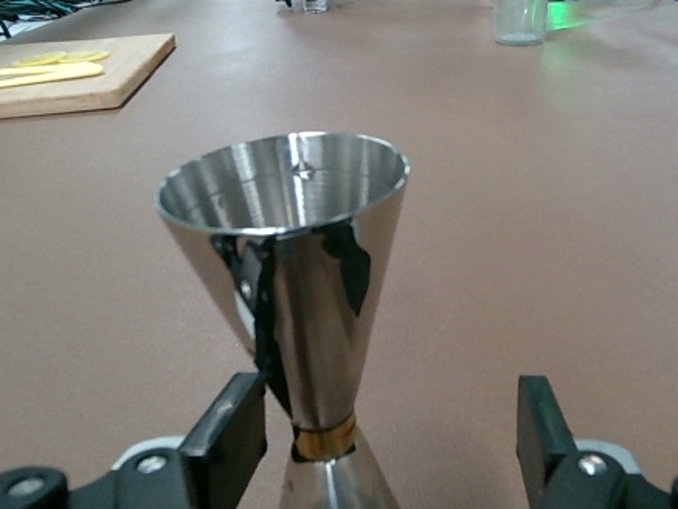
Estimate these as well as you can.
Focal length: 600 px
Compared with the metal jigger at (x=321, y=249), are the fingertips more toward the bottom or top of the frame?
bottom
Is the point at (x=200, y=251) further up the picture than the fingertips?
yes
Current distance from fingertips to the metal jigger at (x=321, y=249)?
approximately 84 mm
